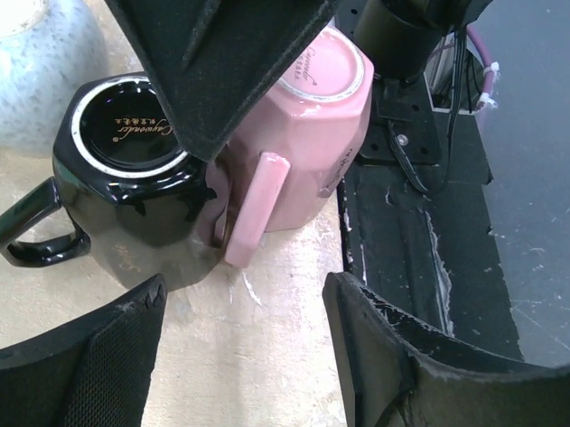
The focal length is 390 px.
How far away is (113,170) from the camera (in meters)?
0.137

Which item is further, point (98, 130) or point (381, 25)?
point (381, 25)

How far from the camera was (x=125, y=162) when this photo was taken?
0.142 m

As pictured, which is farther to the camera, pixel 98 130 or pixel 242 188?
pixel 242 188

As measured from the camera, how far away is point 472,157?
0.311m

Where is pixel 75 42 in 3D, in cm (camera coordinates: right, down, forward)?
(-10.9, -8.9, 19.8)

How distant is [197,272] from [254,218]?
0.128ft

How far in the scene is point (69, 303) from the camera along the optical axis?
0.713ft

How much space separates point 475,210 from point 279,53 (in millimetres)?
240

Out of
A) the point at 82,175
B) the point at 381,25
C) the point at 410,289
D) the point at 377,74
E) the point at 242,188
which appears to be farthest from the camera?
the point at 377,74

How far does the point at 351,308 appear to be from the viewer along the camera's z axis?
124 mm

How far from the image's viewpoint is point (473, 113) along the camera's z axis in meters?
0.331

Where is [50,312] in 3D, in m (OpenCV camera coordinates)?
(-0.133, 0.056, 0.213)

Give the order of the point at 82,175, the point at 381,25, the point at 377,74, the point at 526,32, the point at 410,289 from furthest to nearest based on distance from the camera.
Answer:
1. the point at 526,32
2. the point at 377,74
3. the point at 381,25
4. the point at 410,289
5. the point at 82,175

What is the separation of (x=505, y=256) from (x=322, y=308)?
141 mm

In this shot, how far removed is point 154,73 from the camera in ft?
0.375

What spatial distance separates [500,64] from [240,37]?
349 mm

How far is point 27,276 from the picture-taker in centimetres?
21.8

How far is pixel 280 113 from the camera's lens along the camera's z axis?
0.557 ft

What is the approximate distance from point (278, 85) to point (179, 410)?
0.176 m

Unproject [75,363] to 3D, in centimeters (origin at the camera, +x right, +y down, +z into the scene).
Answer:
(-4.2, 3.0, 7.6)

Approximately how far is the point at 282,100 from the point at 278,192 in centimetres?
4.5

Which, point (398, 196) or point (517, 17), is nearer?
point (398, 196)
